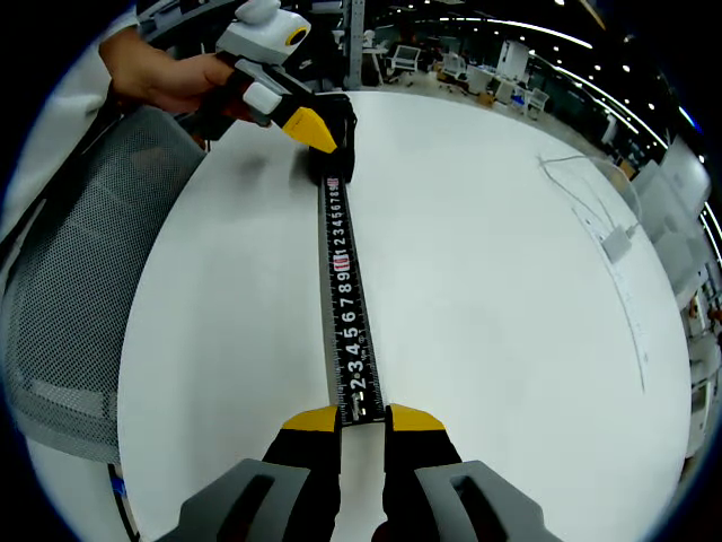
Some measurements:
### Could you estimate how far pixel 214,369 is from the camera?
The depth is 5in.

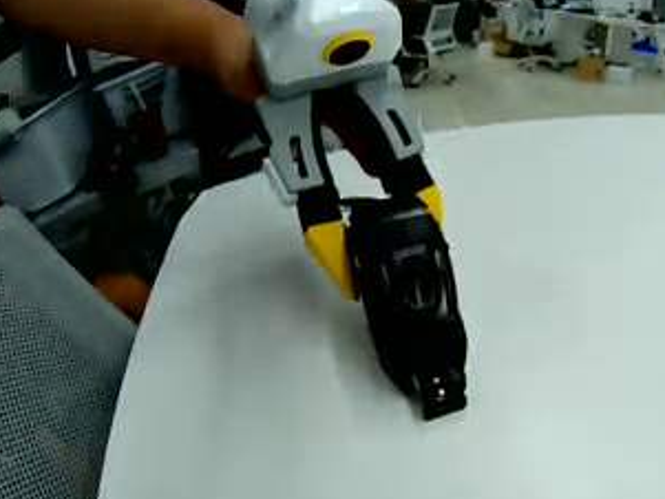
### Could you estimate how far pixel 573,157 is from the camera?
The depth is 18in.

